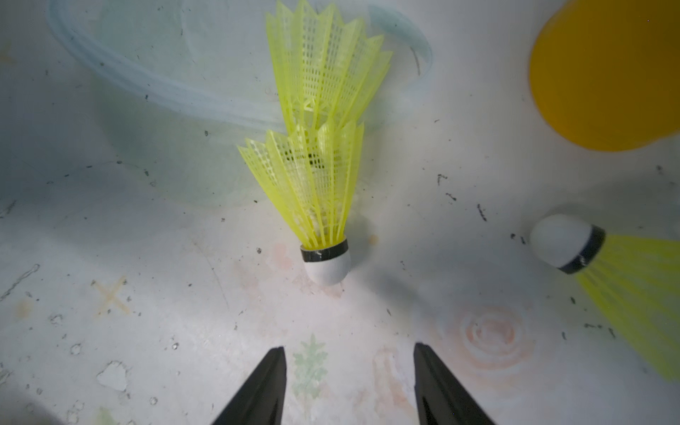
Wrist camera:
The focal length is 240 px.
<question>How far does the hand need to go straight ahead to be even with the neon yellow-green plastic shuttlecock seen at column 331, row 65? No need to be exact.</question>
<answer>8 cm in the pointing direction.</answer>
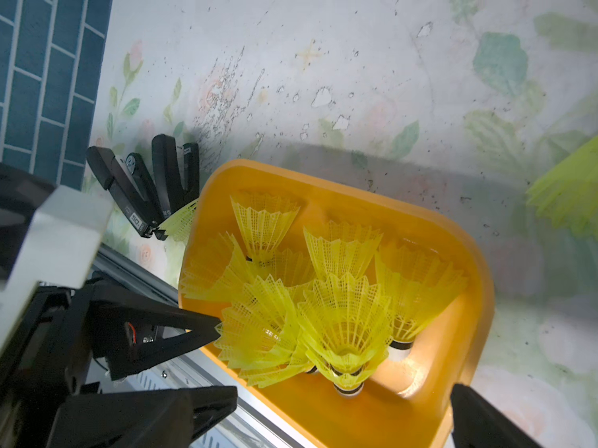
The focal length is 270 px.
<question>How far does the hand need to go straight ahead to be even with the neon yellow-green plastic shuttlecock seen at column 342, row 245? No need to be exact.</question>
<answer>11 cm in the pointing direction.</answer>
